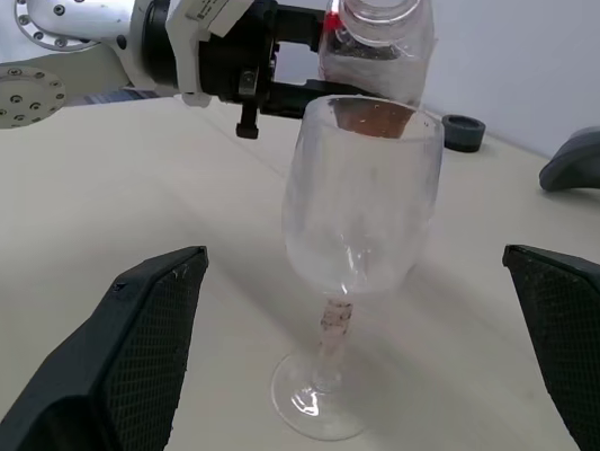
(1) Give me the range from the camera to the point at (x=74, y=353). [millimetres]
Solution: It's roughly 62 millimetres from the lens.
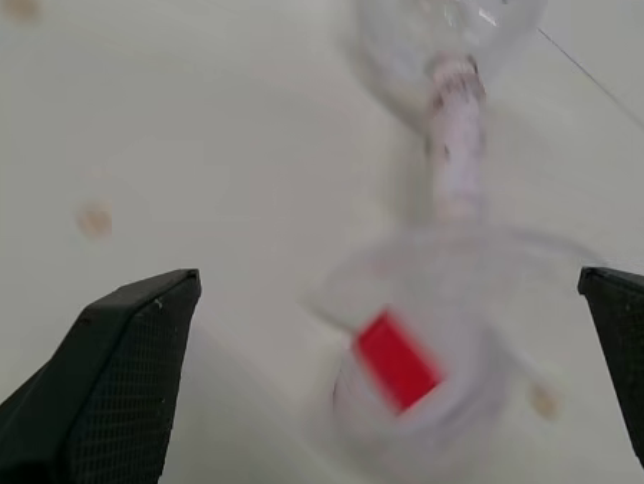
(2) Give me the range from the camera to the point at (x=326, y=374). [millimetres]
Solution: It's roughly 158 millimetres from the lens.
